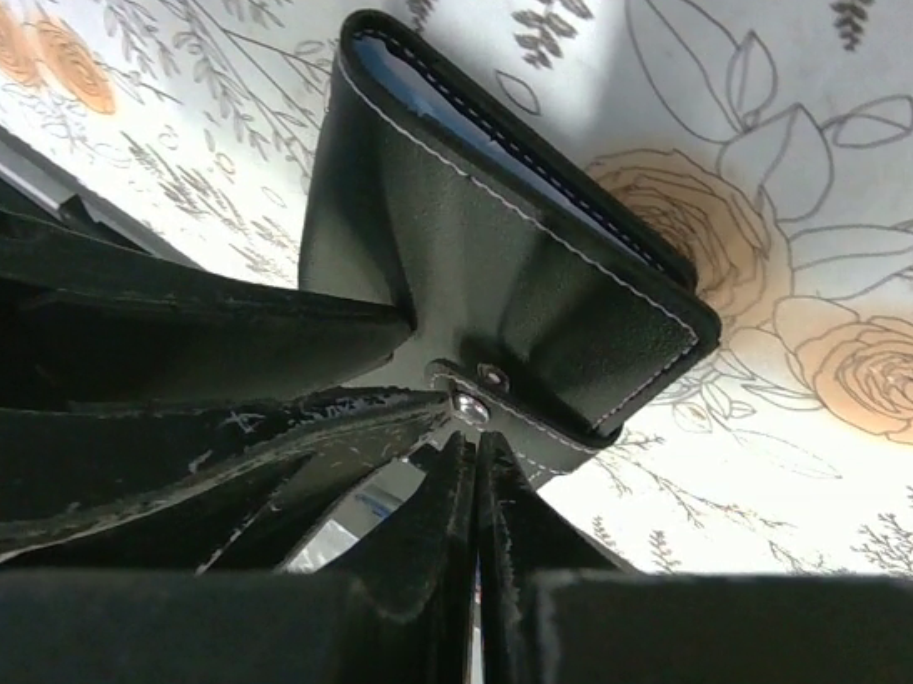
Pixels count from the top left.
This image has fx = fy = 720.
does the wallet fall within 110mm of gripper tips Yes.
